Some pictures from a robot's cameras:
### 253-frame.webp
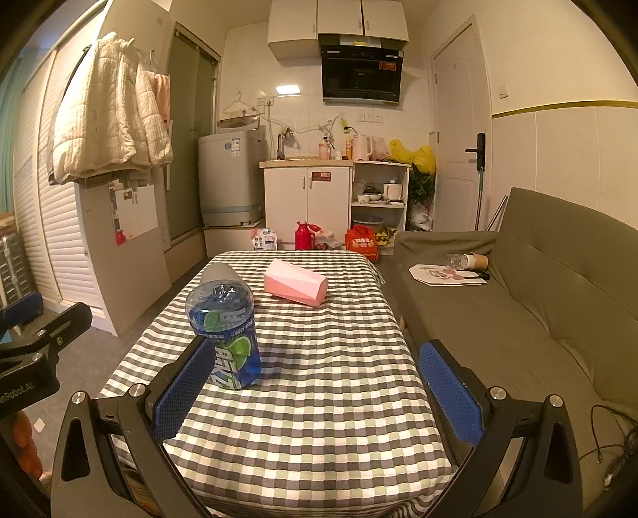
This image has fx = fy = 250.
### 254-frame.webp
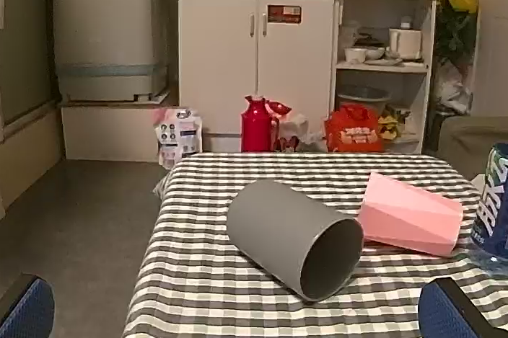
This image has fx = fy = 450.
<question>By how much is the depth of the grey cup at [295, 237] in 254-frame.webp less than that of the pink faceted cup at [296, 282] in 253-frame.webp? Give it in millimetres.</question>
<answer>79 millimetres</answer>
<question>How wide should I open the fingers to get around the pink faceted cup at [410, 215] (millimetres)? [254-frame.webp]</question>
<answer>approx. 58 millimetres</answer>
